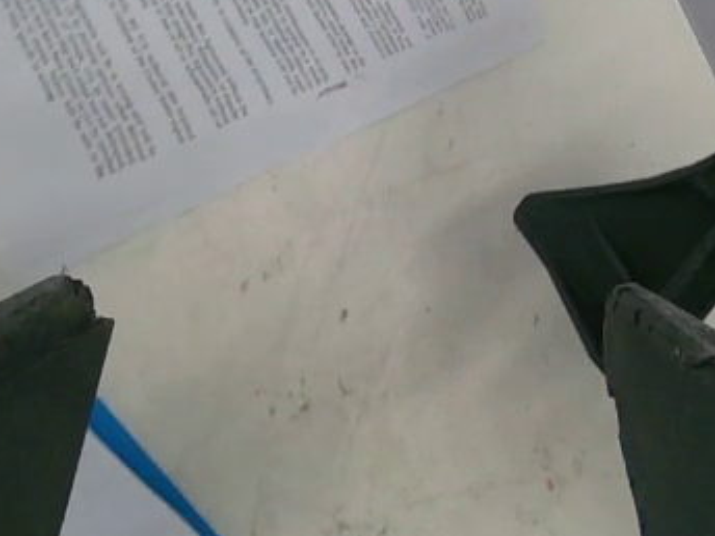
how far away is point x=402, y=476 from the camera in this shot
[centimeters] 37.4 centimeters
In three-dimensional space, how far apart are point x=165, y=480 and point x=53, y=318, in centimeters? 20.3 centimeters
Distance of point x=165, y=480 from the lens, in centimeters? 32.0 centimeters
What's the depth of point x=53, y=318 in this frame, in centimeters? 13.0 centimeters
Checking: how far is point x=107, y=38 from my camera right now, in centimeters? 33.3 centimeters
